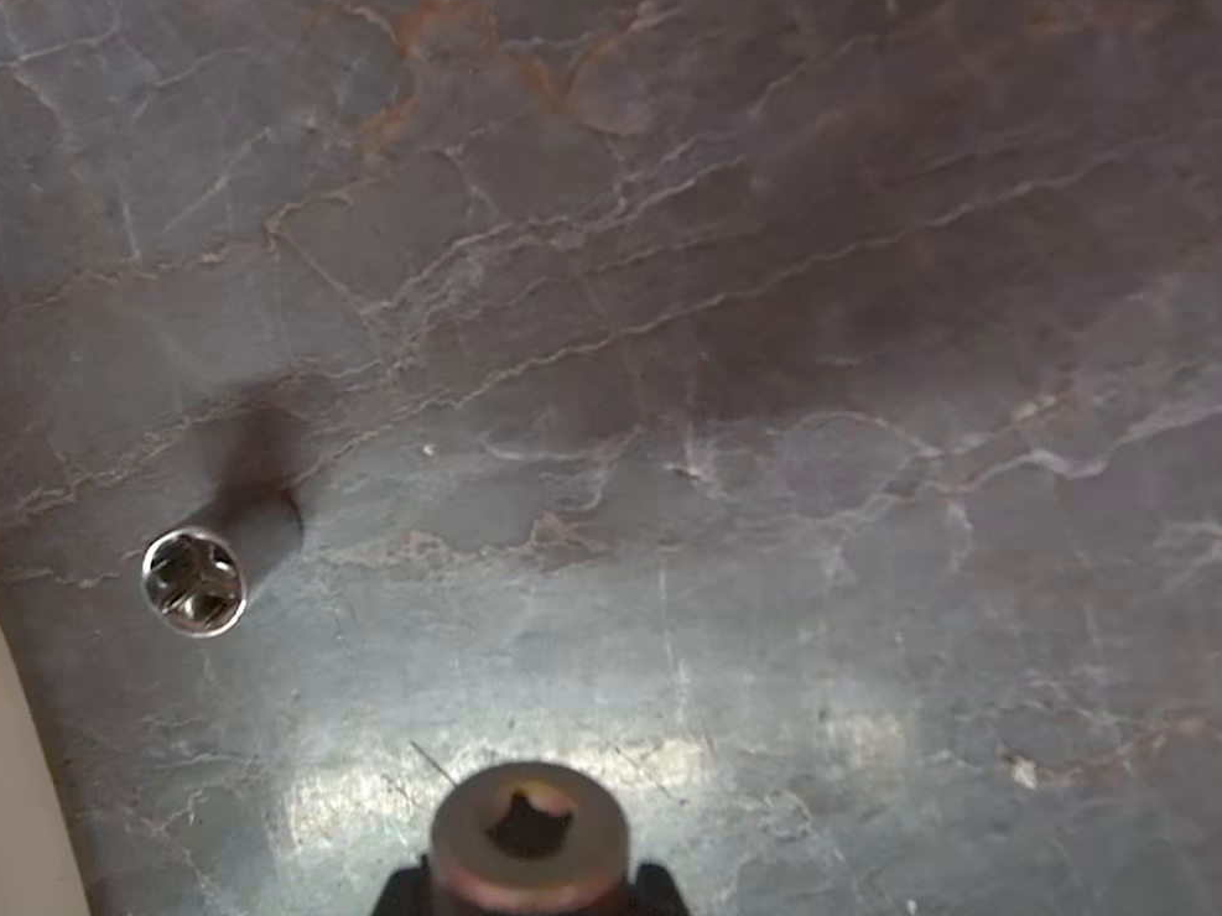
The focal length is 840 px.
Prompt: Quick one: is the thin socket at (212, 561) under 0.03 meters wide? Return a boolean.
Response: True

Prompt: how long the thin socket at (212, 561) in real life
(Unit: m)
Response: 0.028 meters

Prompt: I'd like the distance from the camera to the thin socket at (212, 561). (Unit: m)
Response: 0.134 meters

